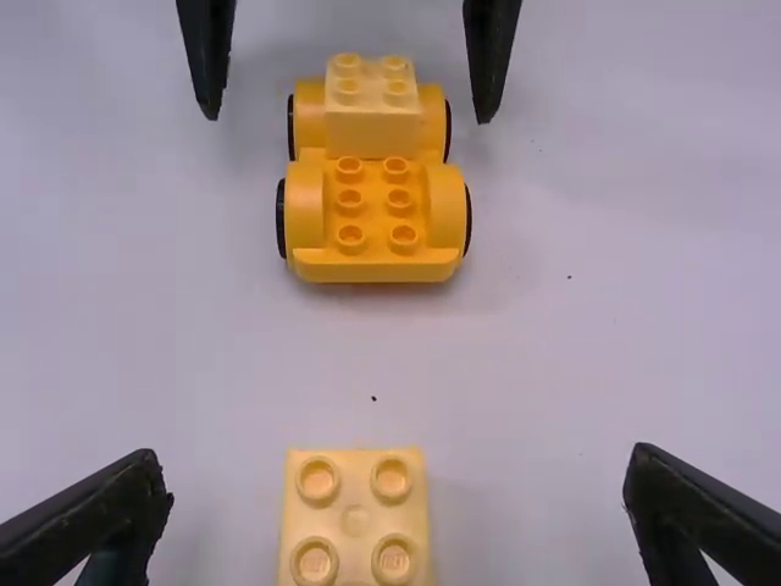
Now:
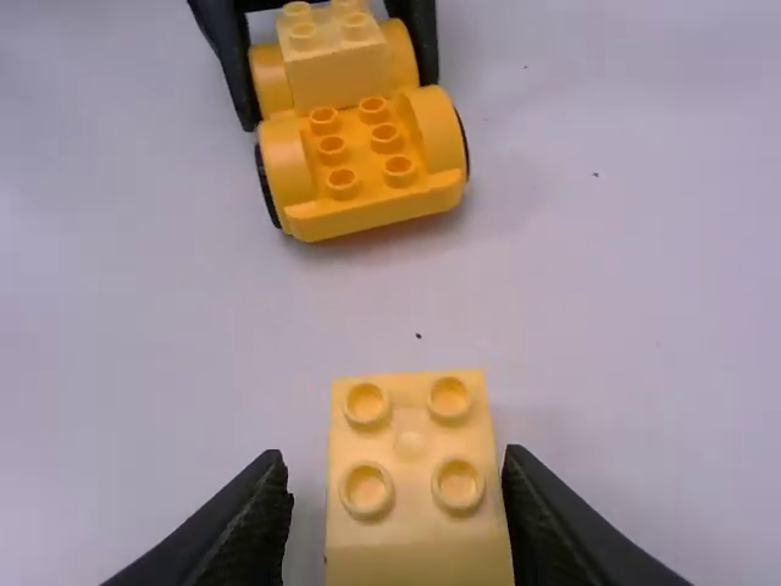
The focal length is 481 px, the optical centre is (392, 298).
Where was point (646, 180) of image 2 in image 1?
[627, 288]
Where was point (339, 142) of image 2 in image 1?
[357, 196]
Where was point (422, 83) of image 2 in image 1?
[446, 154]
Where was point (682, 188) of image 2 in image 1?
[657, 304]
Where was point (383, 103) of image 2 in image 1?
[406, 165]
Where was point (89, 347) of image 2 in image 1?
[87, 334]
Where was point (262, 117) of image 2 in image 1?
[293, 154]
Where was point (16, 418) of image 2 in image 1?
[7, 388]
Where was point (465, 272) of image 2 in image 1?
[444, 341]
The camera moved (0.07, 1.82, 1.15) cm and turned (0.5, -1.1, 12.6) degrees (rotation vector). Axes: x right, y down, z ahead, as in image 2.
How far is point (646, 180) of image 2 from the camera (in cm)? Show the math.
Same point in image 1: (627, 288)
Lens distortion: small
Without the rotation = (627, 288) rotated by (-0.5, 1.1, -12.6) degrees = (631, 240)
Disparity in y = 240 - 180 = 60 px
Pixels from centre = 240 - 298 = -58 px
Depth = (focal length * move down - pixels from centre * move ahead) / disparity = (481 * 1.82 - (-58) * 1.15) / 60 = (875.42 - (-66.7)) / 60 = 942.12 / 60 = 15.7 cm
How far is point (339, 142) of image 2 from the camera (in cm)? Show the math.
Same point in image 1: (357, 196)
Lens distortion: small
Without the rotation = (357, 196) rotated by (-0.5, 1.1, -12.6) degrees = (345, 210)
Disparity in y = 210 - 142 = 68 px
Pixels from centre = 210 - 298 = -88 px
Depth = (focal length * move down - pixels from centre * move ahead) / disparity = (481 * 1.82 - (-88) * 1.15) / 68 = (875.42 - (-101.2)) / 68 = 976.62 / 68 = 14.4 cm
